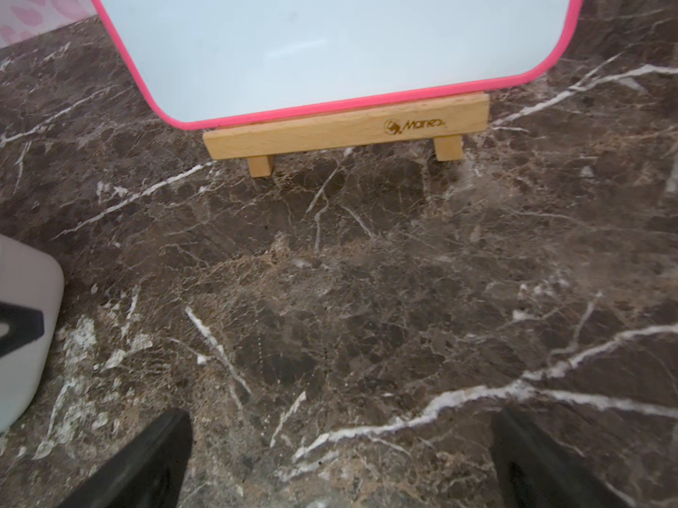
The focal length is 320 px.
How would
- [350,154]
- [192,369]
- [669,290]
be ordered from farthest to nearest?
1. [350,154]
2. [192,369]
3. [669,290]

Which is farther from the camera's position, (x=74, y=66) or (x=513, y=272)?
(x=74, y=66)

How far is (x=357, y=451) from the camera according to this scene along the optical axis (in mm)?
196

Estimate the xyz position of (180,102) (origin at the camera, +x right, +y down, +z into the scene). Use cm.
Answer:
(-11.7, -10.5, 23.0)

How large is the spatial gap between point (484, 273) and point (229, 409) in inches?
7.66

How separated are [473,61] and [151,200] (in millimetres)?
291

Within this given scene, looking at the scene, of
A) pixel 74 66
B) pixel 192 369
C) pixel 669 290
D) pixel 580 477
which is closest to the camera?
pixel 580 477

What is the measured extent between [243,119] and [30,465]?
296 millimetres

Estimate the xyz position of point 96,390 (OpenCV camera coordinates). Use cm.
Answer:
(-19.2, 10.1, 25.1)

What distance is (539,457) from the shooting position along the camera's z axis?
0.075 m

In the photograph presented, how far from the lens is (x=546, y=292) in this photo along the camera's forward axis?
20.0cm

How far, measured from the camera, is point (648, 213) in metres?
0.201

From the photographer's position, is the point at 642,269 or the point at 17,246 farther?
the point at 17,246

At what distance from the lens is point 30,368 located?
25.4 cm

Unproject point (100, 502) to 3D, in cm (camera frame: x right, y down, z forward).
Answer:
(-4.7, 4.5, 6.3)

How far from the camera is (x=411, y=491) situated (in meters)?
0.184

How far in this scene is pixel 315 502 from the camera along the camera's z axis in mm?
193

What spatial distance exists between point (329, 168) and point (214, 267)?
12.2cm

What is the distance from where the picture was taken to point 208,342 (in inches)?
9.48

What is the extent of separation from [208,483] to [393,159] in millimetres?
252

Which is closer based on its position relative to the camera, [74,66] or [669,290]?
[669,290]

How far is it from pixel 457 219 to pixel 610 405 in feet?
0.423

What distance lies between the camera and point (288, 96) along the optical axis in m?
0.217
